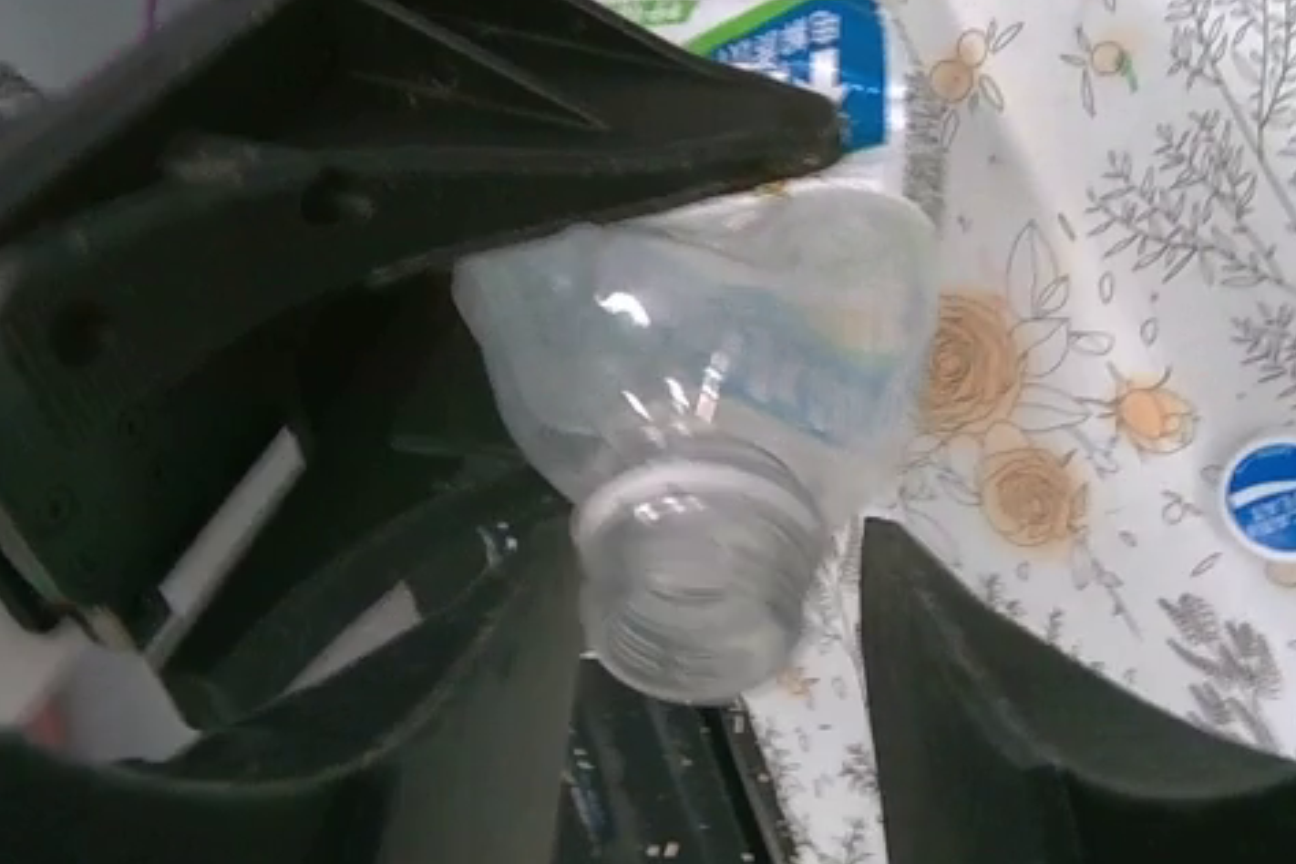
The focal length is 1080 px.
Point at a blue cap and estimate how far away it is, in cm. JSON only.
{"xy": [1289, 490], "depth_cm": 23.8}
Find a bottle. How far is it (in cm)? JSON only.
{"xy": [706, 367], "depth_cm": 13.8}
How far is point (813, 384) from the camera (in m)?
0.143
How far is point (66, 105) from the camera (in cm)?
12.7
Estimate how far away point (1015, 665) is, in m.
0.092
